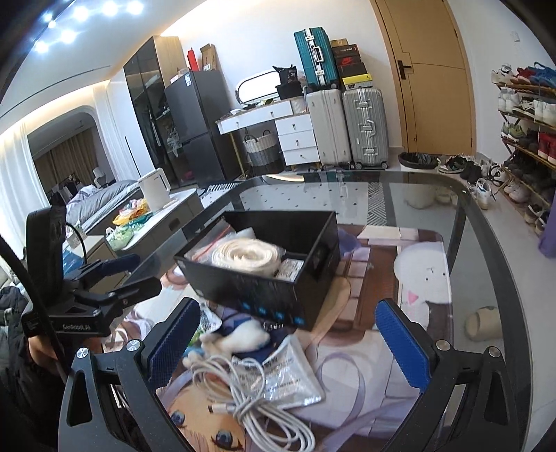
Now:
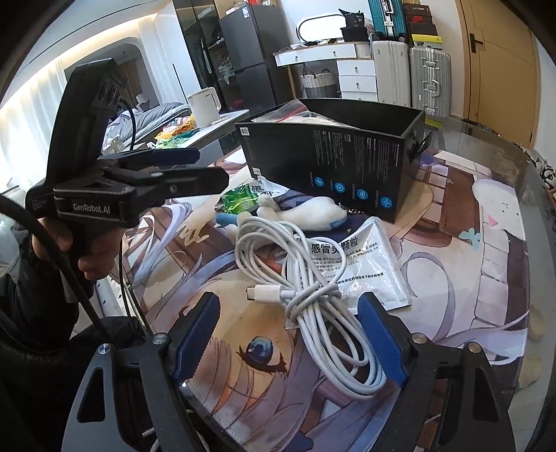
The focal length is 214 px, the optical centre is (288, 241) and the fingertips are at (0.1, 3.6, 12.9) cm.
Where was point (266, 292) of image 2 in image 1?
[218, 408]
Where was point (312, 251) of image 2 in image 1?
[246, 370]
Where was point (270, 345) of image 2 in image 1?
[230, 435]
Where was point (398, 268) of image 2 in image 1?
[312, 373]
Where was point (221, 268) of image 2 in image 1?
[187, 382]
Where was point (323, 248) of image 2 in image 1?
[253, 368]
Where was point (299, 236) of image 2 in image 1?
[231, 369]
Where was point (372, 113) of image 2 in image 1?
[287, 223]
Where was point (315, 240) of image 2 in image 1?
[246, 362]
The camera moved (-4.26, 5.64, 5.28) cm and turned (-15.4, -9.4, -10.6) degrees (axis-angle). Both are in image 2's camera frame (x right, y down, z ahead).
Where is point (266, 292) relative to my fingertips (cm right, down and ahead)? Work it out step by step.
Same point in image 1: (218, 408)
Lens distortion: too large to triangulate
Depth ~ 11.0 cm
Right of the camera = (x - centre x) * depth / focal length = (266 - 288) * 11.0 / 214 = -1.1 cm
Down from the camera = (y - centre y) * depth / focal length = (292 - 241) * 11.0 / 214 = 2.6 cm
From the fingertips = (right, down, depth) - fingertips = (-1.1, 2.6, 11.0) - (0.1, 3.6, 12.9) = (-1.2, -1.0, -1.9) cm
Would closing now pinch that exact spot? maybe
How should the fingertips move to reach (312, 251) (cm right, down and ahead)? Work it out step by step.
Same point in image 1: (246, 370)
Lens distortion: too large to triangulate
Depth ~ 14.0 cm
Right of the camera = (x - centre x) * depth / focal length = (312 - 288) * 14.0 / 214 = 1.6 cm
Down from the camera = (y - centre y) * depth / focal length = (251 - 241) * 14.0 / 214 = 0.7 cm
From the fingertips = (right, down, depth) - fingertips = (1.6, 0.7, 14.0) - (0.1, 3.6, 12.9) = (1.5, -2.9, 1.1) cm
Would closing now pinch that exact spot? no
